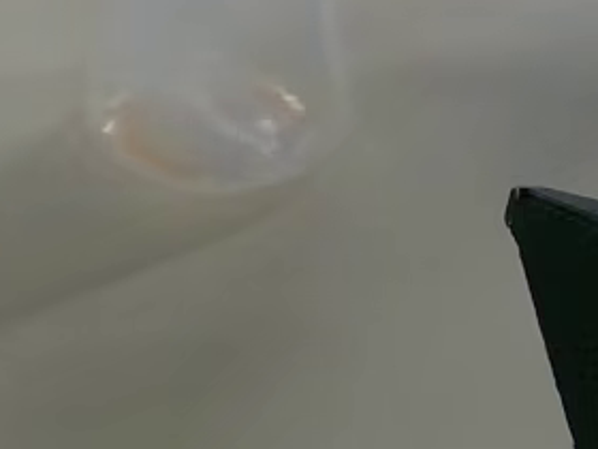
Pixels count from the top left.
how far away is point 210,167 from point 581,257
[meters] Answer in a sentence. -> The distance separating point 581,257 and point 210,167 is roughly 0.167 m.
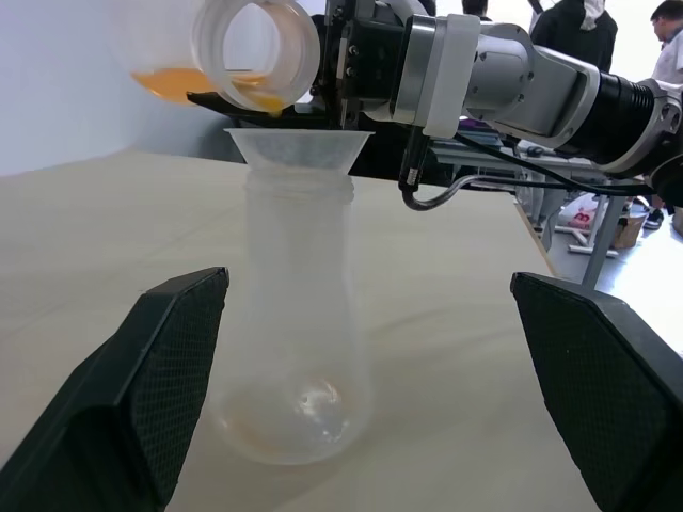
how far away is point 139,328 from point 88,363
[meters] Answer in a sentence. -> The distance separating point 88,363 and point 139,328 is roughly 0.009 m.
